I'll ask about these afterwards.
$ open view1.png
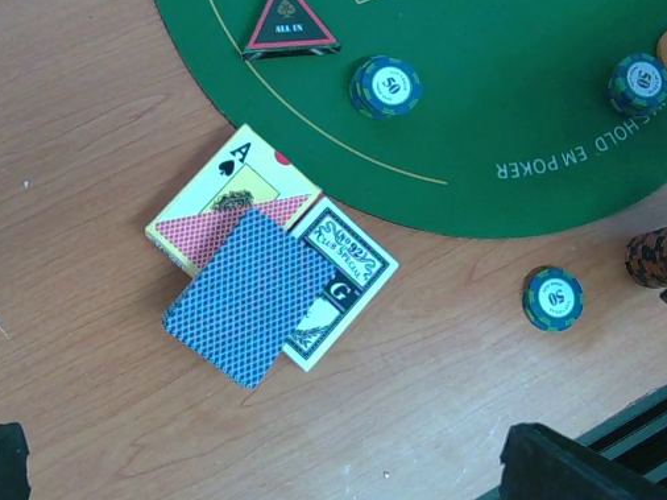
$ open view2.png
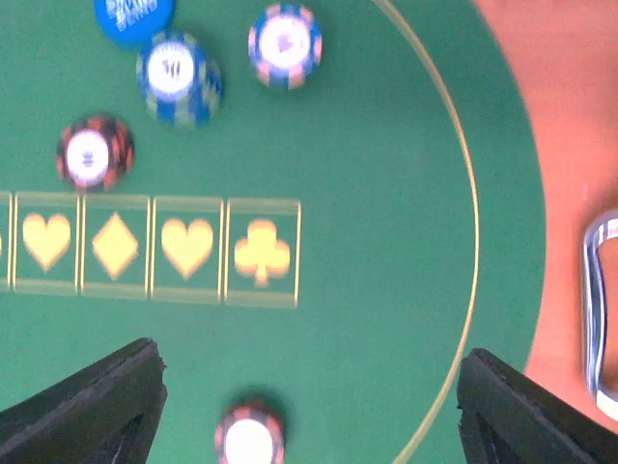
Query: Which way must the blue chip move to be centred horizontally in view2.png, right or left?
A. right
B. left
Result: A.
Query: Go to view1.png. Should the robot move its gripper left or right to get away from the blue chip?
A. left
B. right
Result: A.
